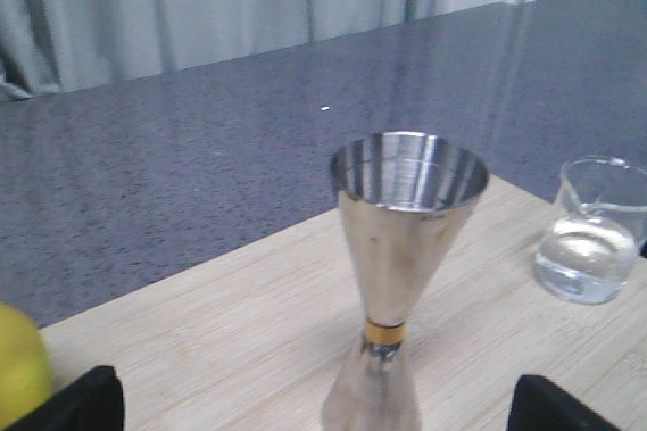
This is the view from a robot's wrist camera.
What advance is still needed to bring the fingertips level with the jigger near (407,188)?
3 inches along the approach axis.
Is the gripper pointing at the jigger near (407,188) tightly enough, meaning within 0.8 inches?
no
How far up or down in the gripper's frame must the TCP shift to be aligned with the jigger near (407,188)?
You'd move 1 inch up.
